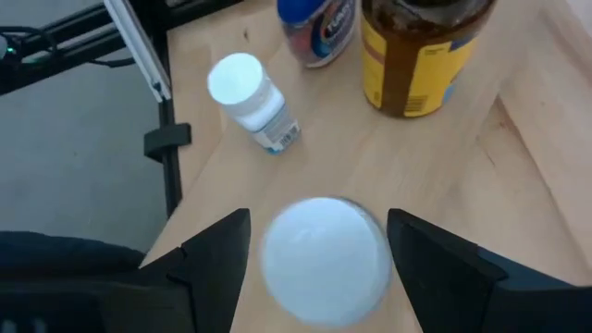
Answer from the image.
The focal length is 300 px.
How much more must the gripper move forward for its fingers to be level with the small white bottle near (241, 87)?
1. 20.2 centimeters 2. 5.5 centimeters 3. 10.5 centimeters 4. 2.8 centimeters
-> 3. 10.5 centimeters
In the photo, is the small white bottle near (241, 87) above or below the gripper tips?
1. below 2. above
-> 2. above
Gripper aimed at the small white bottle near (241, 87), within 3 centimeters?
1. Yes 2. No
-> 2. No
